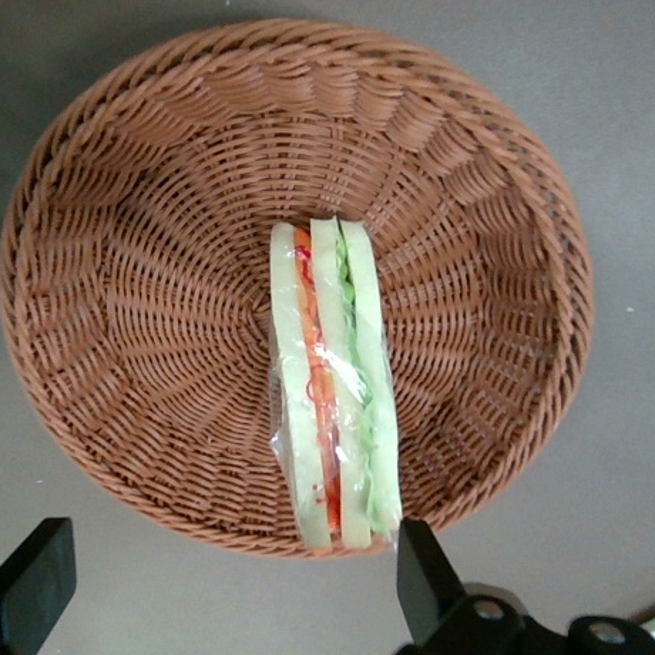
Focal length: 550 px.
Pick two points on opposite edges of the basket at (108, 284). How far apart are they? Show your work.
True size ~ 28.5 cm
Edge pixels: (11, 354), (577, 218)
Size in pixels = sqrt((577 - 11)**2 + (354 - 218)**2) = 582 px
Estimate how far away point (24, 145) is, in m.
0.29
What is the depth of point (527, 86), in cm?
26.0
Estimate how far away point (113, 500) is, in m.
0.41
